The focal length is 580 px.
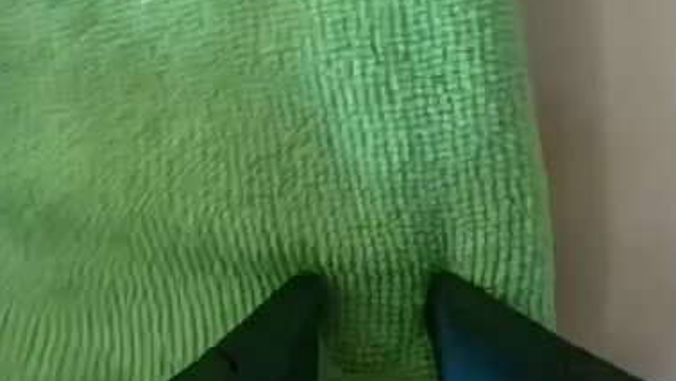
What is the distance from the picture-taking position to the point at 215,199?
0.109 m

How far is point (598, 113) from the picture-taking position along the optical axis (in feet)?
0.338

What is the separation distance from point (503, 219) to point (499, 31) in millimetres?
32

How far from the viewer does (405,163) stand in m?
0.104

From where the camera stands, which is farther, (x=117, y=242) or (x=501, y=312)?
(x=117, y=242)

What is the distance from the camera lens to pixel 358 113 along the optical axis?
10.5cm

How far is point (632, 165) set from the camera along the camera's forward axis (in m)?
0.102

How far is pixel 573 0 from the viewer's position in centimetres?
10.3

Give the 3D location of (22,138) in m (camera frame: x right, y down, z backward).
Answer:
(-0.064, -0.010, -0.115)

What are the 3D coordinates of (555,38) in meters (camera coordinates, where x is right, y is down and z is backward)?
(0.039, -0.027, -0.104)

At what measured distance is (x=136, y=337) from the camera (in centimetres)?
11.0

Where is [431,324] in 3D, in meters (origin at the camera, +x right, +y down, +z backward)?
(0.017, 0.024, -0.102)

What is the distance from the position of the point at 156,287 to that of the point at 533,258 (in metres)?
0.070

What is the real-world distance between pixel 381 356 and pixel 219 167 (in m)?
0.046

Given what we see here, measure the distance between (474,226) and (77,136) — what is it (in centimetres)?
7.8

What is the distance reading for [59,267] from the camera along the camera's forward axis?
115 mm

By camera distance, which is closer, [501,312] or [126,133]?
[501,312]

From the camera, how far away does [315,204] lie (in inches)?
4.18

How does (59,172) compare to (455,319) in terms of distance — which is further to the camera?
(59,172)

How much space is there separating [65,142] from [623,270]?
0.354ft
